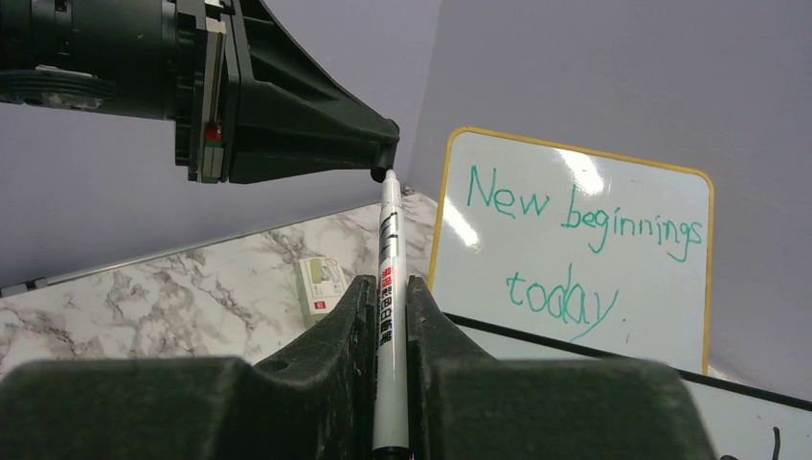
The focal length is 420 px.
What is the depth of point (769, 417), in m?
0.252
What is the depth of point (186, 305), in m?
0.487
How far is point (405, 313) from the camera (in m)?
0.127
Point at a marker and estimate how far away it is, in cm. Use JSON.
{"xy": [390, 422], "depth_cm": 9.7}
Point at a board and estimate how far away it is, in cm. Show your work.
Location: (574, 232)
Opposite edges: (436, 220), (710, 273)
Size in the image = √((710 - 436)² + (273 - 220)²) = 279 px
True size ≈ 34.5 cm
Distance = focal length · true size / size in the image = 420 · 34.5 / 279 = 51.9 cm
